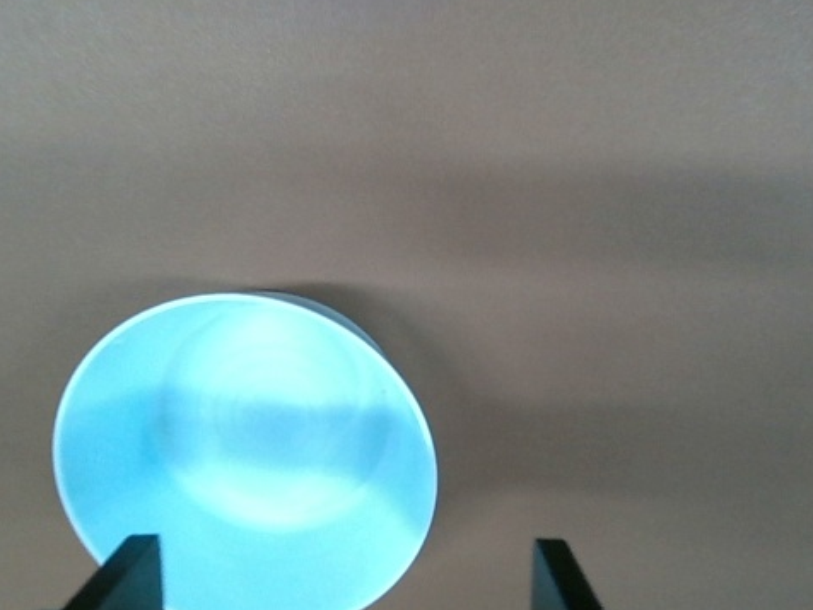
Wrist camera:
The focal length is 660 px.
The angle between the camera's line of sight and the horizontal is 74 deg.
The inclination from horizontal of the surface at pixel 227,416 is 1 deg.
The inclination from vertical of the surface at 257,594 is 18 deg.
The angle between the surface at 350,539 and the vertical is 22 deg.
